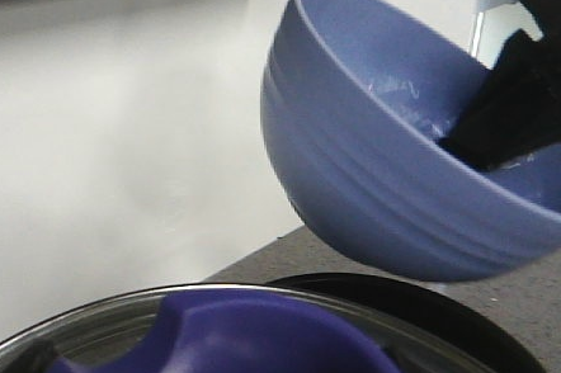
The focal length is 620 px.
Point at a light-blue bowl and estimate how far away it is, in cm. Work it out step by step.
Position in the image: (372, 163)
Edges: (268, 62), (551, 251)
Size in pixels = √((551 - 268)² + (251 - 62)²) = 340 px
Physical size ≈ 12.7 cm
Distance = focal length × physical size / size in pixels = 620 × 12.7 / 340 = 23.2 cm
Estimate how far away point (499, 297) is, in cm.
57.5
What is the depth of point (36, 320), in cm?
48.4
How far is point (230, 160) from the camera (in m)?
0.570
